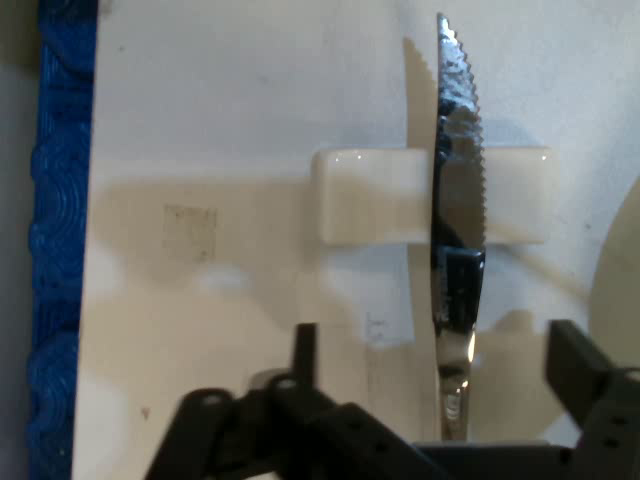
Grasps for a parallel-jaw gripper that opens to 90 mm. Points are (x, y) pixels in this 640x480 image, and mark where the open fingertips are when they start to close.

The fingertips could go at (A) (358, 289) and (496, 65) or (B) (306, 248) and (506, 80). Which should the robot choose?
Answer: B

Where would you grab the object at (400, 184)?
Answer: [[296, 185], [541, 268]]

